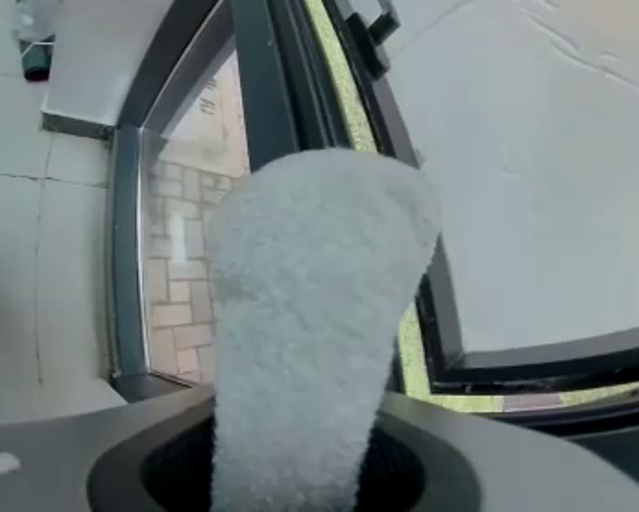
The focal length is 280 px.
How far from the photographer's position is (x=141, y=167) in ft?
2.75

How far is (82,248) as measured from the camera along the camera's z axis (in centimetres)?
72.3

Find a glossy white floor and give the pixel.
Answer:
(10, 281)

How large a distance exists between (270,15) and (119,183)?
80.6cm

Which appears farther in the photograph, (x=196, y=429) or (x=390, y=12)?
(x=390, y=12)

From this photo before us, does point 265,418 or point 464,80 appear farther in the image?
point 464,80

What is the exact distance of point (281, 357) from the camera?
0.07 meters

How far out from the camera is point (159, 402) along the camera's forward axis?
0.245 ft

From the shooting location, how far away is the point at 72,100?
619 millimetres

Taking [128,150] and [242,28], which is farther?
[128,150]

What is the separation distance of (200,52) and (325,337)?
2.953 ft

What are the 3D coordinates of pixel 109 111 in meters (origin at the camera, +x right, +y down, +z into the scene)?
(-0.693, -0.484, 0.723)

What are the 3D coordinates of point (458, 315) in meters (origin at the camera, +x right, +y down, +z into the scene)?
(0.144, 0.061, 0.272)

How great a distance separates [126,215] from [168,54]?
20.32 inches

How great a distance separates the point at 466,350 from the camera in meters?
0.26

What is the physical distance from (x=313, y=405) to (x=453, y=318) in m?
0.24

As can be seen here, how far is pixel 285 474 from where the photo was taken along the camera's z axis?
63 millimetres

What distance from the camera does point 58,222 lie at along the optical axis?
67.7 centimetres
